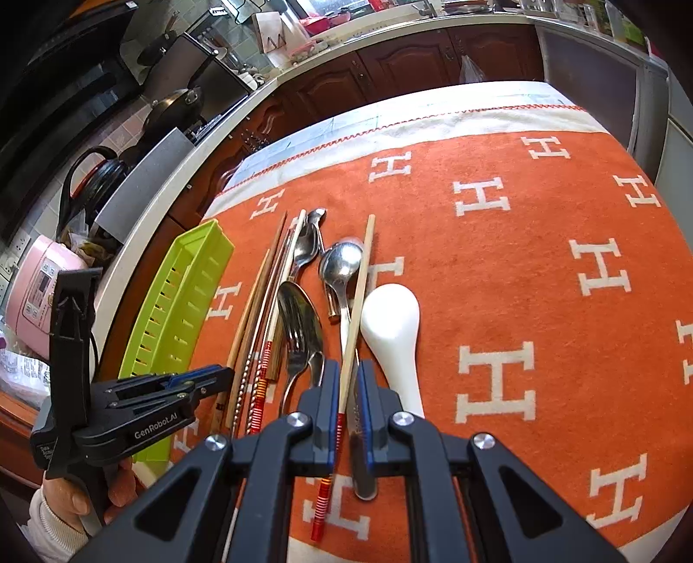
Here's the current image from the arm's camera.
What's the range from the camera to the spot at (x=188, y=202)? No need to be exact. About 51 cm.
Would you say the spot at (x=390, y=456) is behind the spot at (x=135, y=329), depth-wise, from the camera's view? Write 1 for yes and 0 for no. 0
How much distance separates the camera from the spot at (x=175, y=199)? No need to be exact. Maybe 47 cm.
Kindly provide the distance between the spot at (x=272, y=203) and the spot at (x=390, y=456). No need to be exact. About 34 cm apart.
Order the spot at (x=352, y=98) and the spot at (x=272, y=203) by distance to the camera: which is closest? That would be the spot at (x=272, y=203).
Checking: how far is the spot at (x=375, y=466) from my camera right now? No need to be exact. The camera is 7 cm from the spot at (x=375, y=466).
